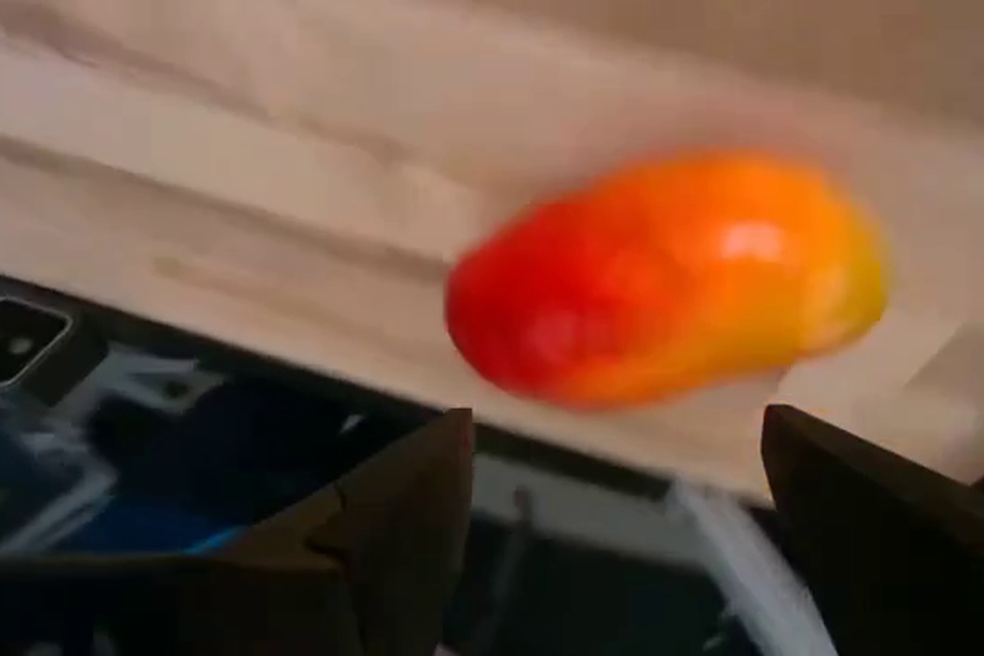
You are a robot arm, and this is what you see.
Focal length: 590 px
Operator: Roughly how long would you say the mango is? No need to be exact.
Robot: Around 115 millimetres
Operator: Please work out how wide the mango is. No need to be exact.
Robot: Around 60 millimetres
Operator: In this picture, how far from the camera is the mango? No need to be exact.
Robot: Around 137 millimetres
